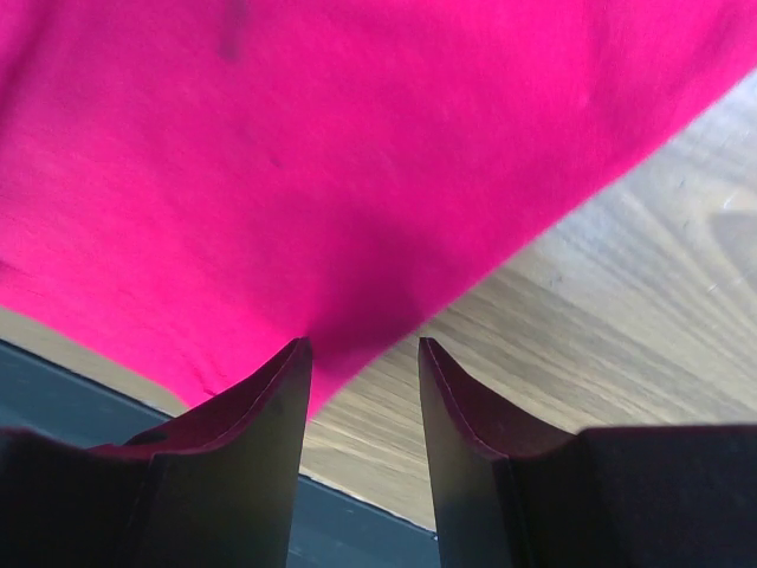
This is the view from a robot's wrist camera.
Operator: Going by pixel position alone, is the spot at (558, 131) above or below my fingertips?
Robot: above
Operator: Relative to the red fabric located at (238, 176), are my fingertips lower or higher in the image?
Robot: lower
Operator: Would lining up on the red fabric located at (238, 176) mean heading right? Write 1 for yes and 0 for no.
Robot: 0
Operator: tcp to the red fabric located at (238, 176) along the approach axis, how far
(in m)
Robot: 0.027 m
